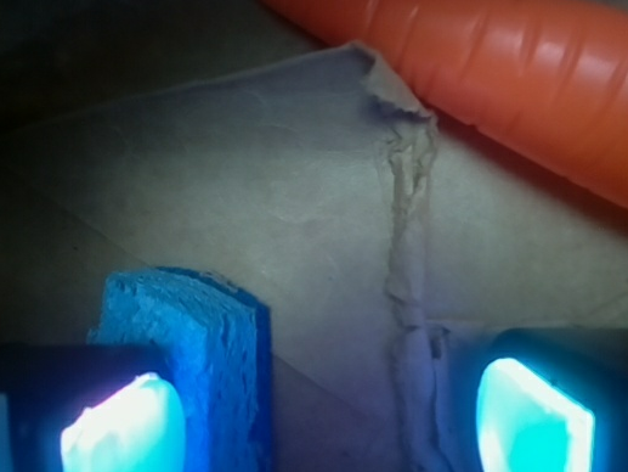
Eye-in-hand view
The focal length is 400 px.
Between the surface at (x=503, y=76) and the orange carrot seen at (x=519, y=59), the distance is 0.3 cm.
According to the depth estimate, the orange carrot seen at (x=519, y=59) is 6.3 cm from the camera.
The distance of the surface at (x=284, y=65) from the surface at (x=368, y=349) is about 6.2 cm.
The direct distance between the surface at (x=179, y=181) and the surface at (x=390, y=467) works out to 7.6 cm.
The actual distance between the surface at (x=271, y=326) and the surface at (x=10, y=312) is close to 6.7 cm.
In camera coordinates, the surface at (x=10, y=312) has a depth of 9.4 cm.
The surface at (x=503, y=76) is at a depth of 6.5 cm.
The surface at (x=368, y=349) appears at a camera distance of 8.4 cm.
